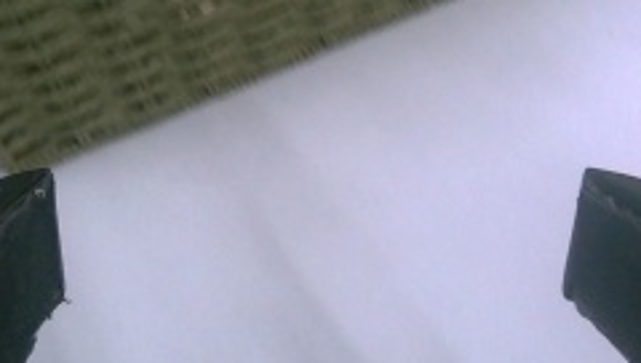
camera-to-surface at 610,92 minus camera-to-surface at 36,214?
16.4 centimeters
Distance of the surface at 305,292 from the lens?
19.9 centimeters
Estimate the distance from the camera to the surface at 92,273.
20.0 centimeters
Is the camera more than 15 centimeters away from the surface at 206,81? (Y/N)
Y
What's the distance from my viewpoint to the surface at 428,244?
20.9 centimeters
Camera-to-surface at 273,252 range?
20.6 centimeters
Judging from the image, how far is the surface at 428,244 from the surface at 610,92?
10.4 centimeters
